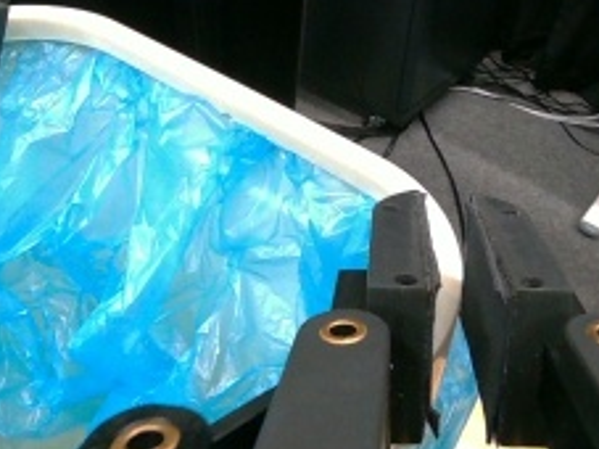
<question>Does the spot at (x=576, y=22) or the bag at pixel (x=35, y=215) sit farther from the camera?
A. the bag at pixel (x=35, y=215)
B. the spot at (x=576, y=22)</question>
<answer>B.</answer>
<question>How far back from the lens is the spot at (x=486, y=14)?
A. 1742 mm
B. 1111 mm</question>
<answer>A.</answer>
<question>If I'm looking through this camera, how far away is the spot at (x=389, y=302)?
A. 142 mm
B. 75 mm
C. 39 mm</question>
<answer>B.</answer>
<question>Give me the depth of the spot at (x=357, y=260).
A. 214 mm
B. 151 mm</question>
<answer>B.</answer>
<question>If I'm looking through this camera, how far away is the spot at (x=209, y=262)?
A. 175 mm
B. 85 mm
C. 41 mm</question>
<answer>A.</answer>
<question>What's the front-to-back distance from the spot at (x=346, y=342) to the spot at (x=502, y=35), relative to the camera?
A. 1864 mm
B. 4057 mm</question>
<answer>A.</answer>
<question>distance from the bag at pixel (x=35, y=215) to the spot at (x=576, y=22)?
A. 3700 mm
B. 1904 mm
C. 7190 mm</question>
<answer>B.</answer>
